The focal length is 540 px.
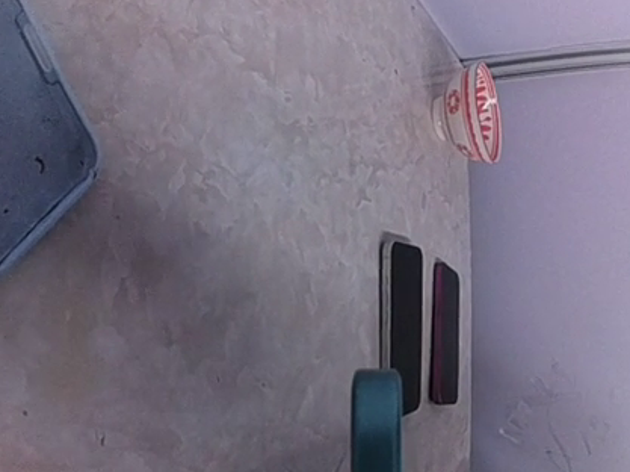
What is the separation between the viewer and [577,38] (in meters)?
0.659

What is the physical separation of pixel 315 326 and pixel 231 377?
84mm

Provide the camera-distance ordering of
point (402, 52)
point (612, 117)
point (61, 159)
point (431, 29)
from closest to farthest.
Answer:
point (61, 159) < point (402, 52) < point (431, 29) < point (612, 117)

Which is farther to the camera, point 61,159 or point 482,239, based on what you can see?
point 482,239

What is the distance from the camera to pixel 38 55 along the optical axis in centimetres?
17.3

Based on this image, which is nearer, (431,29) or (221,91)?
(221,91)

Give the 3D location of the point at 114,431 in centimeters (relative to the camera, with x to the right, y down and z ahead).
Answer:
(-8.2, 7.6, 19.4)

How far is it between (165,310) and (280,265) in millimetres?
92

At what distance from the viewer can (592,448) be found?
0.609 metres

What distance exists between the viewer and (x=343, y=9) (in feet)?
1.307

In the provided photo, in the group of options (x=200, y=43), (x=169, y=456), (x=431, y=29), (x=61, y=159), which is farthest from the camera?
(x=431, y=29)

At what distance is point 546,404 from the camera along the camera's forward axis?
2.151ft

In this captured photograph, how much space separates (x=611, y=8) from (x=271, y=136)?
537mm

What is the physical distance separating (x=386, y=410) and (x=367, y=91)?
0.377 meters

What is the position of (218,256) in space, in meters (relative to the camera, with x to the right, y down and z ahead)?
(-0.048, 0.010, 0.261)

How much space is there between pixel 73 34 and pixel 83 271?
0.094 metres

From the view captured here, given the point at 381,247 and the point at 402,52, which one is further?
the point at 402,52

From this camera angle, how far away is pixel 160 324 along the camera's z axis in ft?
0.734

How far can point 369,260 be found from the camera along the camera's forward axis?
40.6cm

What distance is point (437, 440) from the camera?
0.515 metres

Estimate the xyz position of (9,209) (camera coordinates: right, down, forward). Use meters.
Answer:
(-0.105, -0.011, 0.164)

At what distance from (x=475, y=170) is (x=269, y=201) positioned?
0.537 metres

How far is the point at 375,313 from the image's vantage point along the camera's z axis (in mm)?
409
